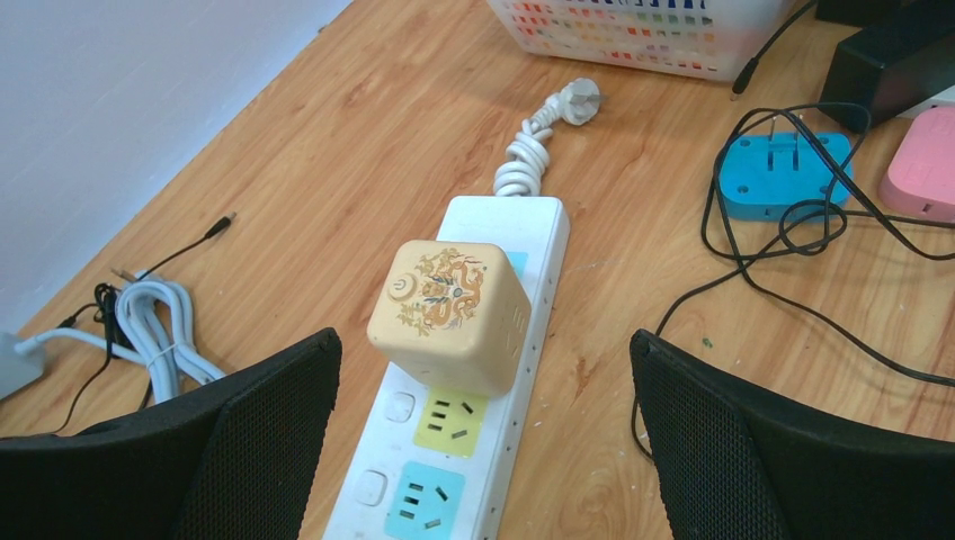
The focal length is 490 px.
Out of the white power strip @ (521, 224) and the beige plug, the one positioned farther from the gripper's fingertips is the white power strip.
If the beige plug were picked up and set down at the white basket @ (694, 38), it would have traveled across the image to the right.
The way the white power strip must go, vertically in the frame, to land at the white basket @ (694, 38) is up.
